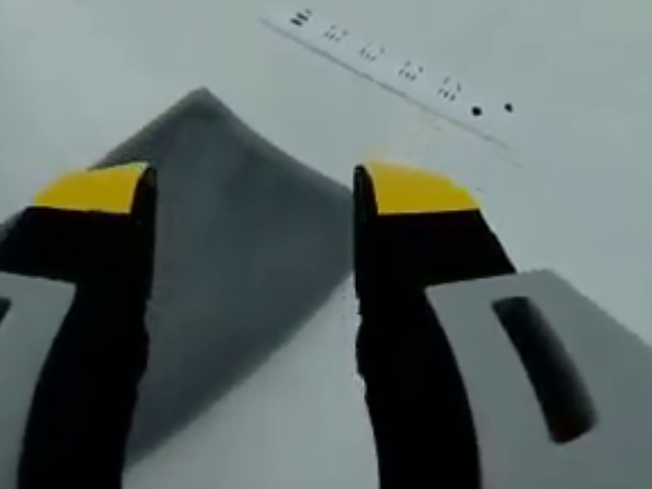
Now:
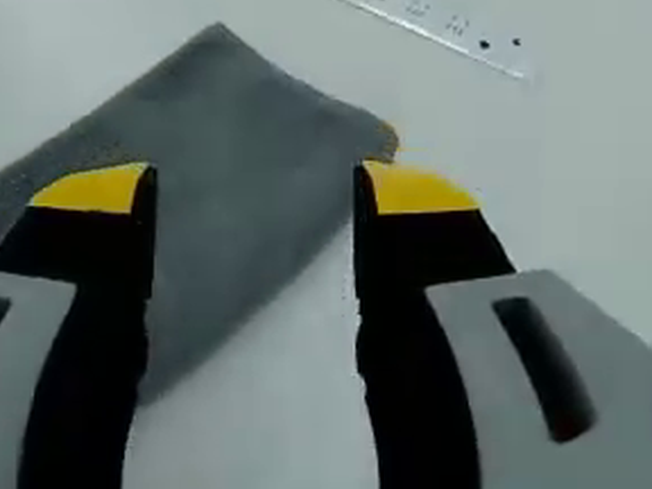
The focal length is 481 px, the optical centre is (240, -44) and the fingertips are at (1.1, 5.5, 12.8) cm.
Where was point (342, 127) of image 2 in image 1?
[330, 203]
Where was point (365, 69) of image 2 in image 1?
[354, 138]
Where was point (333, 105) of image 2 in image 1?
[320, 180]
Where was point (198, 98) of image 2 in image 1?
[184, 167]
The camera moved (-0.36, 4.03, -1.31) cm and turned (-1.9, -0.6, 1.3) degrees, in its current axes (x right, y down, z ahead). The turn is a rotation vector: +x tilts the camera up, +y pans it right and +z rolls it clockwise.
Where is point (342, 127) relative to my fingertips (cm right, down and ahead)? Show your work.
Same point in image 1: (330, 203)
Lens distortion: too large to triangulate
Depth ≈ 31.7 cm
Right of the camera ≈ 7.2 cm
Down from the camera ≈ 12.1 cm
Offset = (right, down, depth) - fingertips = (7.2, 12.1, 31.7) - (1.1, 5.5, 12.8) = (6.1, 6.6, 18.9) cm
Between the fingers? no
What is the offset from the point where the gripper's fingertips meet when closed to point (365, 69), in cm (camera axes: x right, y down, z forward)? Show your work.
Same point in image 1: (354, 138)
Lens distortion: too large to triangulate
Depth ≈ 37.3 cm
Right of the camera ≈ 10.1 cm
Down from the camera ≈ 9.2 cm
Offset = (right, down, depth) - fingertips = (10.1, 9.2, 37.3) - (1.1, 5.5, 12.8) = (9.0, 3.7, 24.5) cm
Between the fingers? no
